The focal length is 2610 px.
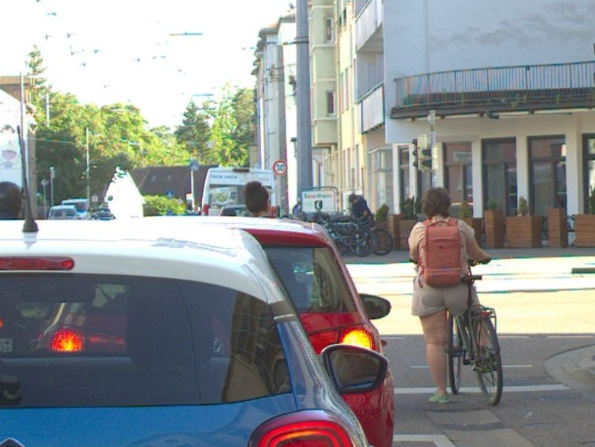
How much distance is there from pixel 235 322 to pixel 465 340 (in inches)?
572

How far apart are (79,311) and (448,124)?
225ft

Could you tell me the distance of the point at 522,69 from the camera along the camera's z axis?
73866mm

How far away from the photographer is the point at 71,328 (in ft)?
18.8

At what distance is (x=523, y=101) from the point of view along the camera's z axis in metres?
68.2

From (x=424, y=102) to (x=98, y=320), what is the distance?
6835 cm

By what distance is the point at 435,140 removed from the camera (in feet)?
256

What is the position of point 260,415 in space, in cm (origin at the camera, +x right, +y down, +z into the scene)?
(-8, 41, 567)

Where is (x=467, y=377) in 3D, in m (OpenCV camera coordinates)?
(1.32, 1.20, 20.33)

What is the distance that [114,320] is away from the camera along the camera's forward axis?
578 centimetres

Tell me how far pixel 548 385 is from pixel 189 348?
1597 centimetres

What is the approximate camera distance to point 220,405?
5652 millimetres

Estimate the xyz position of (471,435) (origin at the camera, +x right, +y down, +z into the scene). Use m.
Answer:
(1.19, 1.44, 17.88)

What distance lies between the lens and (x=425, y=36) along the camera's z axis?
74.0 meters

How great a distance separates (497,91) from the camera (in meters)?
73.7

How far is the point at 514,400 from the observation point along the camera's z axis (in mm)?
20208
